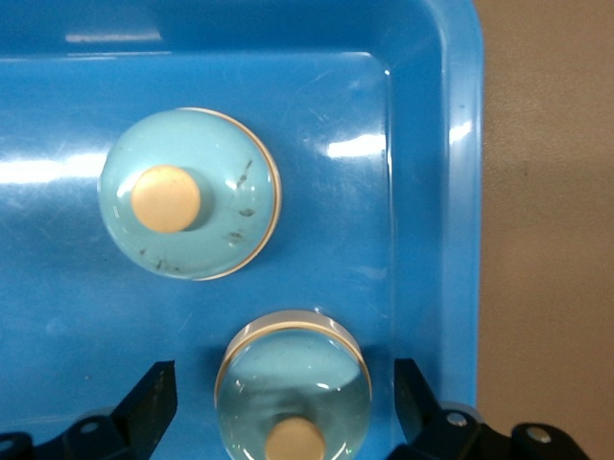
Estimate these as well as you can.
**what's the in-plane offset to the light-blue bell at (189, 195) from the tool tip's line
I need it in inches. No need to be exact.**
Left 1 inch and up 3 inches.

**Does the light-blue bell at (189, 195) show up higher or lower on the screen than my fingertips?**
In the photo, the light-blue bell at (189, 195) appears higher than the fingertips.

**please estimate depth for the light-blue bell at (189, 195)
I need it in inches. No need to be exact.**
Around 4 inches.

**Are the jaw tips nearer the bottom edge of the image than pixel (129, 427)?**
No.

